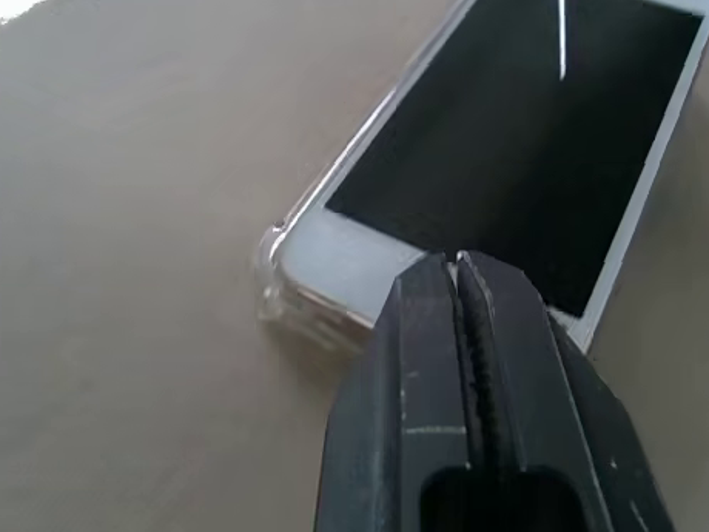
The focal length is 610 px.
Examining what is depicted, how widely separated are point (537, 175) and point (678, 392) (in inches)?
1.88

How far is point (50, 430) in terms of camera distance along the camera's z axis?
0.098 meters

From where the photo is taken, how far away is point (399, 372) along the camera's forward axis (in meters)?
0.067

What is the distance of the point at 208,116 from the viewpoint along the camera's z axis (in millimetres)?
132

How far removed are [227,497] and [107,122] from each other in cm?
8.0

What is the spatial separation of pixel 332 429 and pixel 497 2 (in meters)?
0.113

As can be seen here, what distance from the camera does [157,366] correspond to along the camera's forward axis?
0.344ft

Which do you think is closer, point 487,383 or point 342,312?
point 487,383

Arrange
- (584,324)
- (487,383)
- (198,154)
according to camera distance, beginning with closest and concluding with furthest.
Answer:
1. (487,383)
2. (584,324)
3. (198,154)

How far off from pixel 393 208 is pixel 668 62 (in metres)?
0.072

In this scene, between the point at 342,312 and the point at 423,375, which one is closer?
the point at 423,375

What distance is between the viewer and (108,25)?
144 millimetres

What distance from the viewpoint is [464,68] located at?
13.2 centimetres

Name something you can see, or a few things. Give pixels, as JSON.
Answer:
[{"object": "clear plastic phone case", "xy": [276, 278]}]

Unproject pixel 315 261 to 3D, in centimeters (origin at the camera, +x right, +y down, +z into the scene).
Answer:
(-0.7, -0.1, 10.7)

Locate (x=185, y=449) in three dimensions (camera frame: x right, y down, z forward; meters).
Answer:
(-0.026, 0.029, 0.098)

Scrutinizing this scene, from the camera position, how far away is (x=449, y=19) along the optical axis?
0.137m

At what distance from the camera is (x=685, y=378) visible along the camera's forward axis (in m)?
0.109
